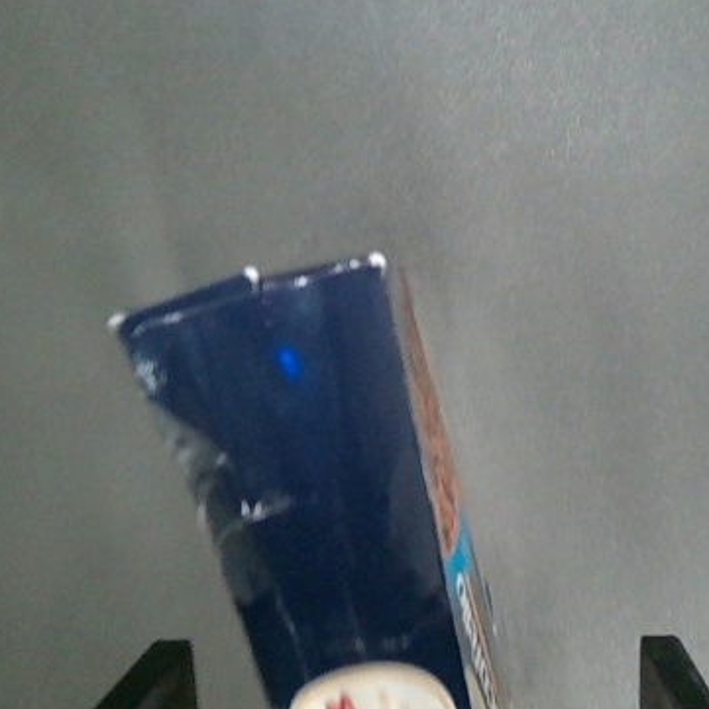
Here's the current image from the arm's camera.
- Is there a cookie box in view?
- yep
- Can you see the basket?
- nope
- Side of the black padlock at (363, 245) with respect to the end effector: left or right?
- black padlock not found
